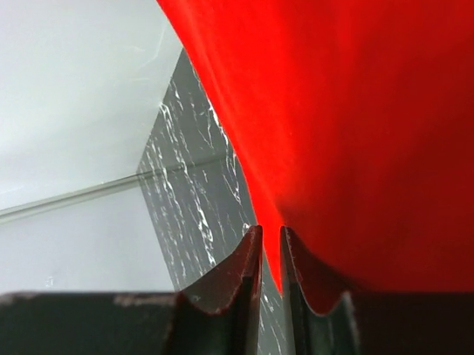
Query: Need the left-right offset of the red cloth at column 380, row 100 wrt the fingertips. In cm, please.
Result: 4.1 cm to the right
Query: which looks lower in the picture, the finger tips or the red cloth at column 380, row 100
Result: the finger tips
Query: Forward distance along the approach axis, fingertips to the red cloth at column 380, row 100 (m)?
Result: 0.023 m
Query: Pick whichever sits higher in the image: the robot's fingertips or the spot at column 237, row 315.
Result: the robot's fingertips
